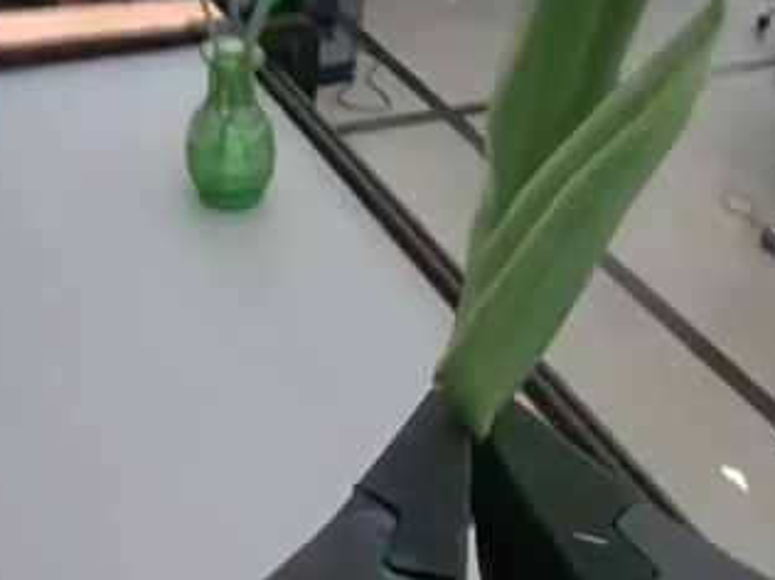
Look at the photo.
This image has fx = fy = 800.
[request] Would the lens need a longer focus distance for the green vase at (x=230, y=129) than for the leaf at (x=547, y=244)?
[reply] yes
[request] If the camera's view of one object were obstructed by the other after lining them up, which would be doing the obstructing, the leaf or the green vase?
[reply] the leaf
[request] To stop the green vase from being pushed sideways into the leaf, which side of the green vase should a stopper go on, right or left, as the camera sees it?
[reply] right
